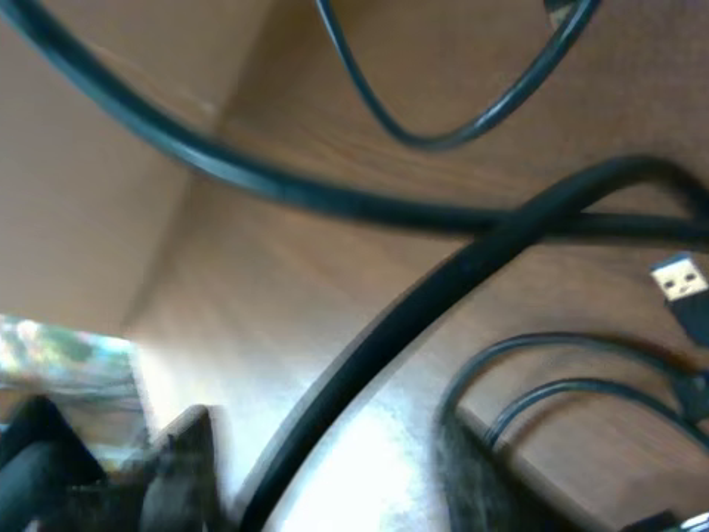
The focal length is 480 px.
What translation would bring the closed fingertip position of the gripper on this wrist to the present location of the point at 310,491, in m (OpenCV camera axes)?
(-0.026, 0.126, 0.246)

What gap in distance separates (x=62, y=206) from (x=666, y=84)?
2.345 ft

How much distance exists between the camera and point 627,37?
0.268 m

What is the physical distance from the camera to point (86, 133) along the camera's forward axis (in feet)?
2.139

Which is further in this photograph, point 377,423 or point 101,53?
point 101,53

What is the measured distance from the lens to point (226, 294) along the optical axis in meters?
0.532

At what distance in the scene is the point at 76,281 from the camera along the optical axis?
2.330 ft

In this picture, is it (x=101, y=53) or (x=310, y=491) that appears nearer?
(x=310, y=491)

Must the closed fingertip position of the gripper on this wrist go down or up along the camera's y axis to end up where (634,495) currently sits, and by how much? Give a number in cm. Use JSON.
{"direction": "down", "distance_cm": 6.0}

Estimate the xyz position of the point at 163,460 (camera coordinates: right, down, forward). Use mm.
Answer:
(-29, 29, 70)

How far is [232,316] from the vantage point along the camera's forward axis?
0.505 metres

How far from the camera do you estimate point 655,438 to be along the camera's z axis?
0.203 metres

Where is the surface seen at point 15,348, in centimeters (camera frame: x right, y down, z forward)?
(-162.9, 39.5, 220.1)

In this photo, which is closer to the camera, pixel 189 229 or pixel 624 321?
pixel 624 321

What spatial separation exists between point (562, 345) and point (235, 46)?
667mm

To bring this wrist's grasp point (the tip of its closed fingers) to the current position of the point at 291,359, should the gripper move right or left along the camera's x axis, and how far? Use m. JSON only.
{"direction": "left", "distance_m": 0.048}

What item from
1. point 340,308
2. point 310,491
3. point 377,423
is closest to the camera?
point 377,423

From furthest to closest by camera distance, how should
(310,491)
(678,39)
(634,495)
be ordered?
(310,491) → (678,39) → (634,495)

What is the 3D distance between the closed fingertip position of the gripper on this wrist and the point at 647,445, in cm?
17.2

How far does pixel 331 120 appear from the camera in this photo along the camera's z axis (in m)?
0.477

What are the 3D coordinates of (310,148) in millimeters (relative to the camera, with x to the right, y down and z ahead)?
(-45, -121, 491)

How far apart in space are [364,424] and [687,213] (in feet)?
0.716

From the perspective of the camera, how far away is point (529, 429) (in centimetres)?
24.2

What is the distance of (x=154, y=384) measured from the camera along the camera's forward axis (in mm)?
608

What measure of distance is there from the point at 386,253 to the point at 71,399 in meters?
2.462

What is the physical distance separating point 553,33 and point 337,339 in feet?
0.830
